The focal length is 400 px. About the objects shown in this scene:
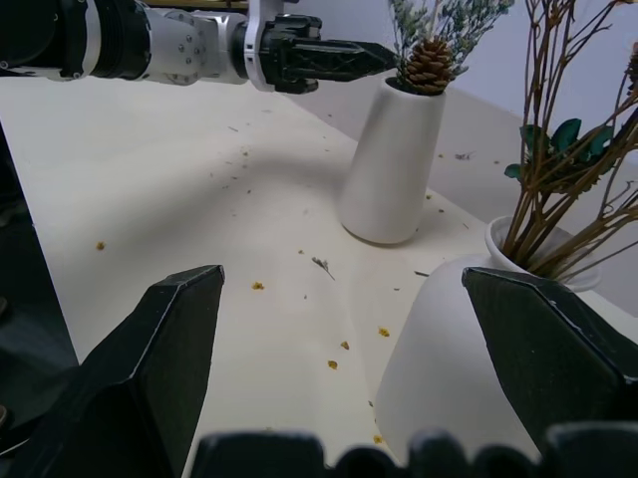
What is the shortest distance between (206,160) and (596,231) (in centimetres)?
39.1

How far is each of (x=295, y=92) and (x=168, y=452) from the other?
0.34 meters

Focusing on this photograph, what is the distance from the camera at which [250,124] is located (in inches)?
21.51

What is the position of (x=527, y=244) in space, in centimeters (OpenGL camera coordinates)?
(8.8, -0.3, -16.3)

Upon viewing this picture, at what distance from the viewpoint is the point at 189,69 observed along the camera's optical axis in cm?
32.5

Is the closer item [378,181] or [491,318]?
[491,318]

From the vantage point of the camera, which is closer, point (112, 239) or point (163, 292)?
point (163, 292)

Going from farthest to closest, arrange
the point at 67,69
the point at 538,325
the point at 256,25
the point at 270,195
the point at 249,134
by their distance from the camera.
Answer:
1. the point at 249,134
2. the point at 270,195
3. the point at 256,25
4. the point at 67,69
5. the point at 538,325

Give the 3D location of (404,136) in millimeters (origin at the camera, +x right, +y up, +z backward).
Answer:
(70, 79, -307)

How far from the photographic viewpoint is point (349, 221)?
1.199 ft

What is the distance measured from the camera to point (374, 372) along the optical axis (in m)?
0.26

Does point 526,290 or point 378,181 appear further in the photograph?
point 378,181

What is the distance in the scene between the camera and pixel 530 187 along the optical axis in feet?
0.51

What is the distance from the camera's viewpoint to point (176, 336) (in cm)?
7.1

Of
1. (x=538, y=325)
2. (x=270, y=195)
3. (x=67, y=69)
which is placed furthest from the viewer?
(x=270, y=195)

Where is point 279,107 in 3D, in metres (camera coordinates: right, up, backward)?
(-0.054, 0.204, -0.613)

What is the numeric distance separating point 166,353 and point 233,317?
221 millimetres

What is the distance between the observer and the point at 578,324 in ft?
0.22

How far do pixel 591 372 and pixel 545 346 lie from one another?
0.42 inches

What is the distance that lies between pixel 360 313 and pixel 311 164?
0.762ft

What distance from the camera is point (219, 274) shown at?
99 mm

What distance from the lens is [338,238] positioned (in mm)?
370
